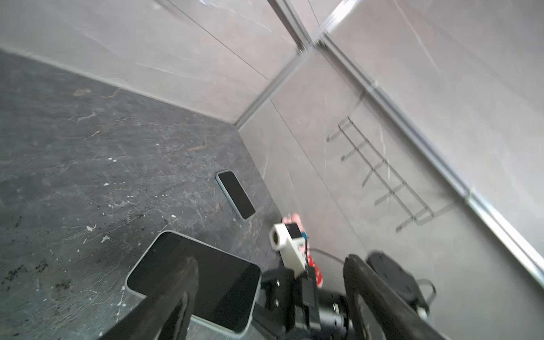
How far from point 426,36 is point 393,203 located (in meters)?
0.463

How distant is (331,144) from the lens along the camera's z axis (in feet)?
2.214

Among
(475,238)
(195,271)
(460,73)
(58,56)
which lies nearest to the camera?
(195,271)

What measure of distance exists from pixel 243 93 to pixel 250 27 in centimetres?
22.9

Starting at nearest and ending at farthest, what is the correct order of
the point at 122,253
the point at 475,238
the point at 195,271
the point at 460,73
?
the point at 195,271 < the point at 122,253 < the point at 475,238 < the point at 460,73

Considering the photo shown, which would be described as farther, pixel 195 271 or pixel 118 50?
pixel 118 50

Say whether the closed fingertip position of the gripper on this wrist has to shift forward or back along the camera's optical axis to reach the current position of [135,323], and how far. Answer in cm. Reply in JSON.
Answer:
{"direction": "back", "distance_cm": 3.7}

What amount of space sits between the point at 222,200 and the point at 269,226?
0.590 feet

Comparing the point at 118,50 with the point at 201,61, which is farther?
the point at 201,61

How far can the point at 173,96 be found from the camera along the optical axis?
594mm

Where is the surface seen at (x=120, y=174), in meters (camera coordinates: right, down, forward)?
(-0.285, 0.024, 0.358)

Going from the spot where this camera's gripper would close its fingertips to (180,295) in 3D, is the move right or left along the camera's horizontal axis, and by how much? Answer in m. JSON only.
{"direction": "left", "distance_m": 0.035}

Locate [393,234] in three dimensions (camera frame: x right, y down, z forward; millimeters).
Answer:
(363, 203, 564)

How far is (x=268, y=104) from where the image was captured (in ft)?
2.695

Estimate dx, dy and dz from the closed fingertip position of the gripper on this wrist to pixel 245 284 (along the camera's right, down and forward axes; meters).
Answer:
(-0.033, 0.095, 0.148)

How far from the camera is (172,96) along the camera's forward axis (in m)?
0.593

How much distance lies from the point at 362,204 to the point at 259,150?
17.55 inches

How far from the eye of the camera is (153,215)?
35.8cm

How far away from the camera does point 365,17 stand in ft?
2.094

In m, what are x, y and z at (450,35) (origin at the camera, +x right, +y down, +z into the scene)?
(0.492, -0.324, 0.523)

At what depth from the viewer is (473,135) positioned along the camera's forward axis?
0.488 m

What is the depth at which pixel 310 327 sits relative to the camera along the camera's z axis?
0.202 m

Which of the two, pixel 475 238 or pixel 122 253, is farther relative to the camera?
pixel 475 238

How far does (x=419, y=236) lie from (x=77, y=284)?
0.723 m

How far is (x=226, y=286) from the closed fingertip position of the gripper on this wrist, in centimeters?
17.7

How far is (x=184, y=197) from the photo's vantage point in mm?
433

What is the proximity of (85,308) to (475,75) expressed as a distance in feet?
2.896
